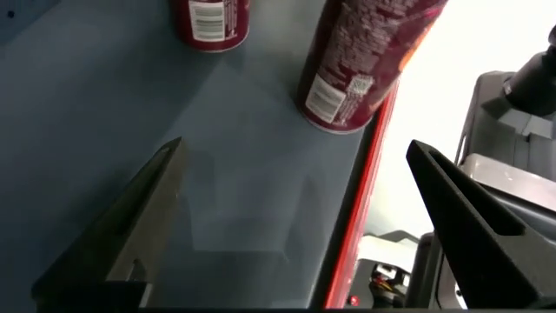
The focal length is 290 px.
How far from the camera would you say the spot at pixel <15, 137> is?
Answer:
19.2cm.
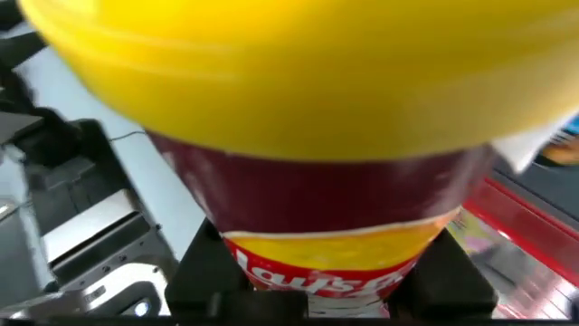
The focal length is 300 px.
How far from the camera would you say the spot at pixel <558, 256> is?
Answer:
23.0cm.
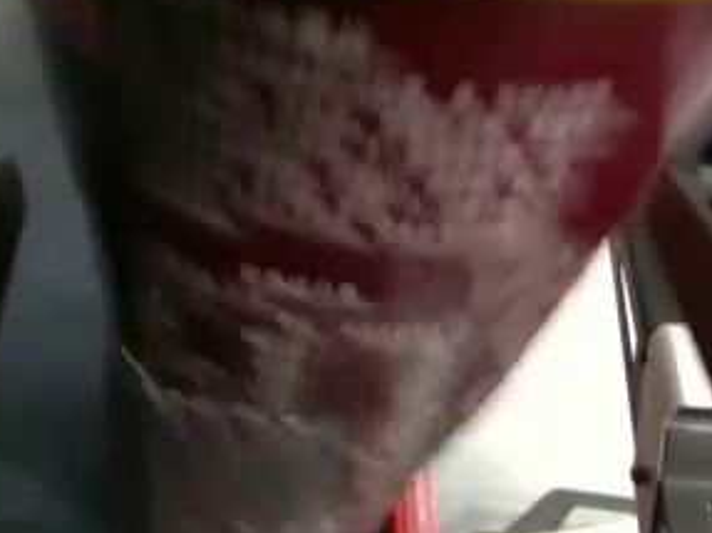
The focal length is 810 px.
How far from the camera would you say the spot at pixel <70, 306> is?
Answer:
23.7cm.
